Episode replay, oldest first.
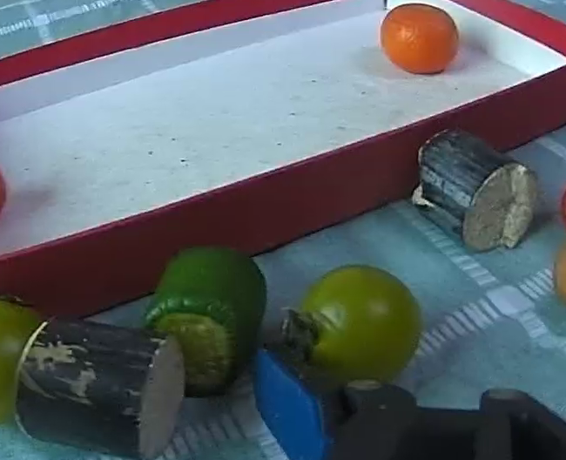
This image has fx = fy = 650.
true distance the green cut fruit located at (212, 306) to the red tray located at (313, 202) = 7.1 cm.
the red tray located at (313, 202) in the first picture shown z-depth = 22.4 cm.
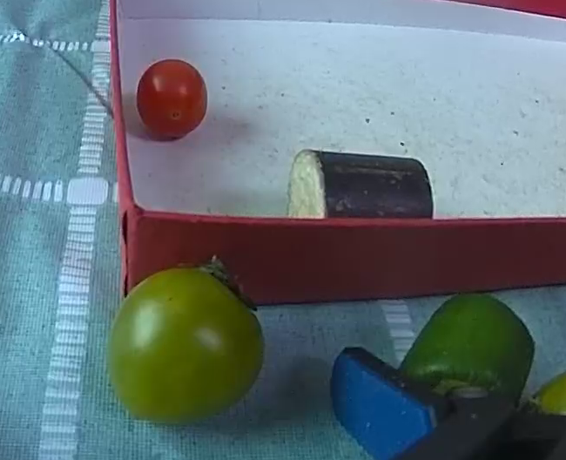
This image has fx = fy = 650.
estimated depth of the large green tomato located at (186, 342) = 13.0 cm.
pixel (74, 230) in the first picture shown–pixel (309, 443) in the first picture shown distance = 16.3 cm.
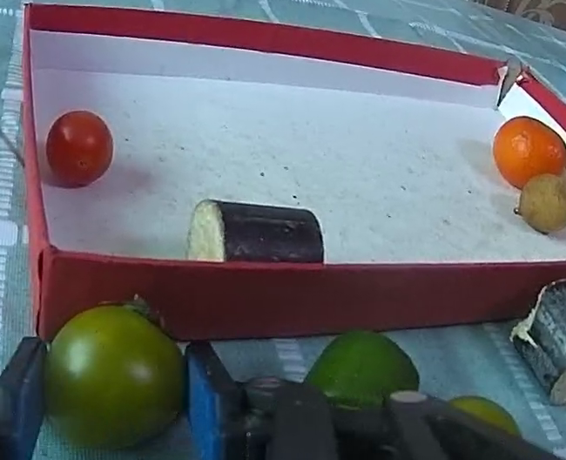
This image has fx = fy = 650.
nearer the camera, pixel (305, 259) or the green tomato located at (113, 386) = The green tomato located at (113, 386).
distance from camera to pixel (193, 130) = 28.6 cm.
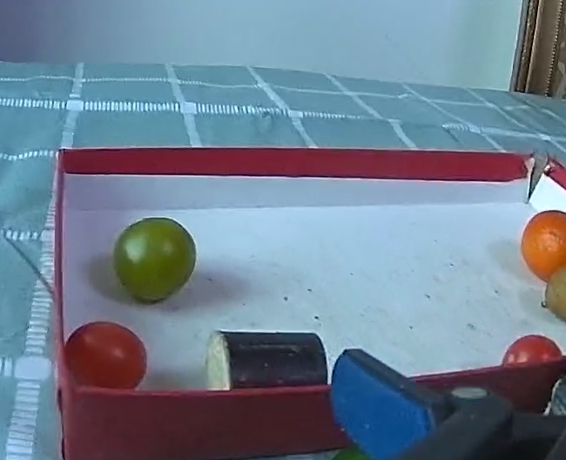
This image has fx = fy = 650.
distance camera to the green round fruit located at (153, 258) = 25.7 cm.
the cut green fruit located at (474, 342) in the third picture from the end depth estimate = 14.2 cm.
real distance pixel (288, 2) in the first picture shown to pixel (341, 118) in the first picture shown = 12.6 cm.
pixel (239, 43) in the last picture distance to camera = 116.9 cm.
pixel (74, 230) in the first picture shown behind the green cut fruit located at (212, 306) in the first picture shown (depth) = 7.4 cm.
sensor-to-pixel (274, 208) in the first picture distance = 21.6 cm.
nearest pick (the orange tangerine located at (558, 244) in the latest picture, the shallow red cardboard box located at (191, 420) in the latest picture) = The shallow red cardboard box.
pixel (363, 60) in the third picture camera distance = 36.9 cm.
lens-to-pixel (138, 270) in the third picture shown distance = 16.0 cm.
